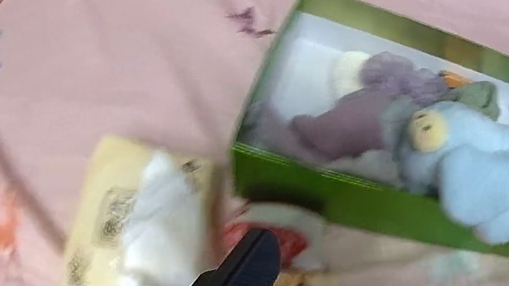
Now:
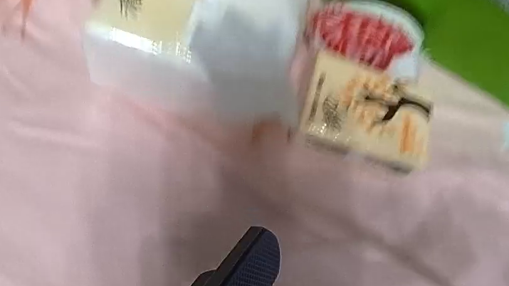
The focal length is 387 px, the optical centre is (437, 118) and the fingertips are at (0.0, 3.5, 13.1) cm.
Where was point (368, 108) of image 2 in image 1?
out of view
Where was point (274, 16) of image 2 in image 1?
[175, 272]
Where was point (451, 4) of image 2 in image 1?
[336, 191]
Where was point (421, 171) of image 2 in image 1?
out of view
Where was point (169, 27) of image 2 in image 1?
out of view
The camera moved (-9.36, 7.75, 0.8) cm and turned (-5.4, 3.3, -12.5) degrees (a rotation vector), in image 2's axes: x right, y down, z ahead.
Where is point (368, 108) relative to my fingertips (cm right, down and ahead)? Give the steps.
Same point in image 1: out of view, so can't triangulate
Depth ≈ 19.2 cm
Right of the camera = (x − centre x) × depth ÷ focal length = (368 − 437) × 19.2 ÷ 387 = -3.4 cm
Down from the camera = (y − centre y) × depth ÷ focal length = (108 − 118) × 19.2 ÷ 387 = -0.5 cm
From the fingertips = (right, down, depth) − fingertips = (-3.4, -0.5, 19.2) − (0.0, 3.5, 13.1) = (-3.4, -4.0, 6.1) cm
Between the fingers? no
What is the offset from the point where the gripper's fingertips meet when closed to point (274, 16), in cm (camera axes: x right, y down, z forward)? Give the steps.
Same point in image 1: (175, 272)
Lens distortion: too large to triangulate
Depth ≈ 14.8 cm
Right of the camera ≈ -6.8 cm
Down from the camera ≈ -4.3 cm
From the fingertips = (right, down, depth) − fingertips = (-6.8, -4.3, 14.8) − (0.0, 3.5, 13.1) = (-6.8, -7.8, 1.7) cm
Between the fingers? no
